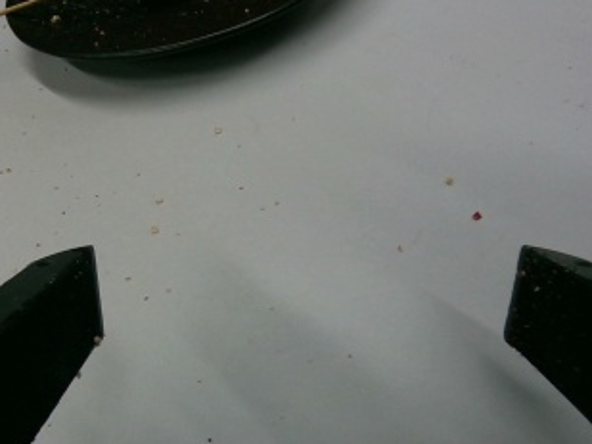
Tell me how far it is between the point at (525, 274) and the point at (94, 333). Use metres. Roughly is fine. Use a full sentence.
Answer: Going straight from the point at (525, 274) to the point at (94, 333) covers 0.09 metres.
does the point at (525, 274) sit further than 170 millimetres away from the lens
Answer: no
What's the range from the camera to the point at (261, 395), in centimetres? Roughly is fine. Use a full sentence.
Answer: From where the picture was taken, the point at (261, 395) is about 11 centimetres away.
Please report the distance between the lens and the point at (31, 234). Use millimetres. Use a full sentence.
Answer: From the lens, the point at (31, 234) is about 152 millimetres away.
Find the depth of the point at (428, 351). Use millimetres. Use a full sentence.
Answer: The distance from the camera to the point at (428, 351) is 113 millimetres.
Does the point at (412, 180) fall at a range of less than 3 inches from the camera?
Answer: no
